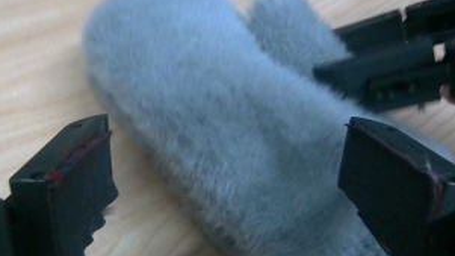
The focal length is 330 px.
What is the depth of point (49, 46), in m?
0.200
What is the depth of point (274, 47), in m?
0.146
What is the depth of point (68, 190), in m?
0.069
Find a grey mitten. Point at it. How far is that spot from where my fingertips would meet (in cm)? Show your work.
Where the fingertips would meet: pixel (224, 147), depth ≈ 11.4 cm
Grey mitten: pixel (235, 121), depth ≈ 13.1 cm
Ahead = object depth - fingertip depth = 13.1 - 11.4 = 1.7 cm
Right of the fingertips ≈ 0.6 cm
Down from the fingertips ≈ -0.9 cm
Straight-line distance = sqrt(ahead^2 + right^2 + down^2) = sqrt(1.7^2 + 0.6^2 + (-0.9)^2) = 2.0 cm
